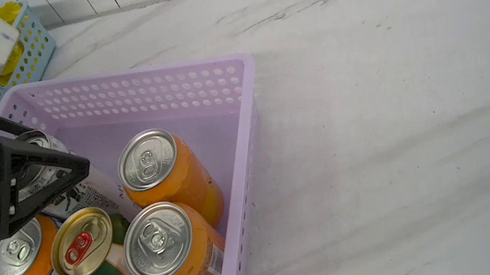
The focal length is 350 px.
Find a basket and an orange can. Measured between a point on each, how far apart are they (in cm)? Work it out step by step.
Basket: at (193, 100), depth ≈ 41.8 cm
Orange can: at (172, 243), depth ≈ 24.3 cm
Offset across the image ≈ 11.7 cm
Depth offset = 41.8 - 24.3 = 17.5 cm
Distance = √(offset across the image² + depth offset²) = √(11.7² + 17.5²) = 21.1 cm
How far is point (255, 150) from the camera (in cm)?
39.0
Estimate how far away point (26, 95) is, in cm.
45.4
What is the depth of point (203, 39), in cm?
50.8
